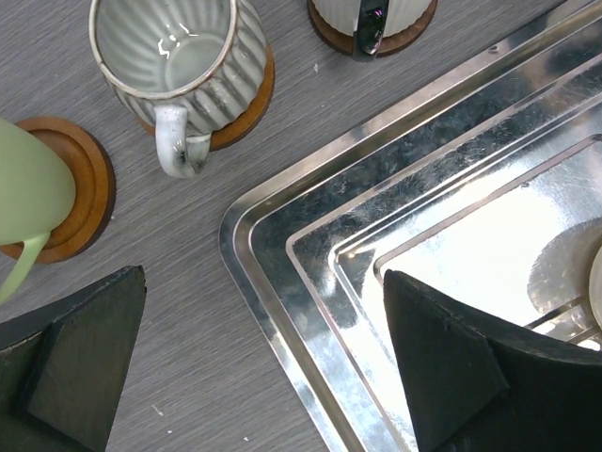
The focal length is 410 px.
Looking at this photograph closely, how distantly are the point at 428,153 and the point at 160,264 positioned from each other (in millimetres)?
205

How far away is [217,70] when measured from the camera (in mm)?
210

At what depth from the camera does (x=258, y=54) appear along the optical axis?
9.37 inches

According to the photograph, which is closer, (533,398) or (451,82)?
(533,398)

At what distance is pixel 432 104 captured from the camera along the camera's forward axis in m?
0.287

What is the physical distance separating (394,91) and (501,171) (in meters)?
0.090

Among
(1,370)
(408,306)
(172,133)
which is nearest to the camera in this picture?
(1,370)

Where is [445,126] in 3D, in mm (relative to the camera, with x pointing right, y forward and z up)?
(98, 286, 68)

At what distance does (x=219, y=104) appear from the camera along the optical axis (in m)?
0.232

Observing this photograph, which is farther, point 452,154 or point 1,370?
point 452,154

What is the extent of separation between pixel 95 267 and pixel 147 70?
0.487ft

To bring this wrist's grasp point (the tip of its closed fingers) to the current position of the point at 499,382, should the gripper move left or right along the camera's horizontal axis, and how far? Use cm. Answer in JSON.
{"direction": "right", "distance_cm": 5.1}

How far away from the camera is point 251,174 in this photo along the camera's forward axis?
0.291 meters

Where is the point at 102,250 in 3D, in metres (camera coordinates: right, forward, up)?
(-0.149, 0.293, -0.018)

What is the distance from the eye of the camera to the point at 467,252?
0.922ft

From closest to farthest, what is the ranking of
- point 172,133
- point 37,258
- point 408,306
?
point 408,306
point 172,133
point 37,258

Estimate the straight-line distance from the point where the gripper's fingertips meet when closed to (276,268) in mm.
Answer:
138

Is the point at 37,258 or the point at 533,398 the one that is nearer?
the point at 533,398

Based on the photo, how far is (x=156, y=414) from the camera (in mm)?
284

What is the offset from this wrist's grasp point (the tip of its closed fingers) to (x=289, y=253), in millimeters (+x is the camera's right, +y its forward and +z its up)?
(5, 138, -1)

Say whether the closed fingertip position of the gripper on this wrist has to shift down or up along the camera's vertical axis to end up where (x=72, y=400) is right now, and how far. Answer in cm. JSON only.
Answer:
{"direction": "down", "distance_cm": 2.3}

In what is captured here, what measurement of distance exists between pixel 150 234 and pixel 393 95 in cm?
20.0

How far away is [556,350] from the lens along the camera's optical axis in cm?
7.8

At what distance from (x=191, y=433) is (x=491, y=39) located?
34.7cm

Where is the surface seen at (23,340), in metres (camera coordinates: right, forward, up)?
(-0.055, 0.076, -0.023)

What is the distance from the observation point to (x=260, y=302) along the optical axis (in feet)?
0.934

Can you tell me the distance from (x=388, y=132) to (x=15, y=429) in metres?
0.265
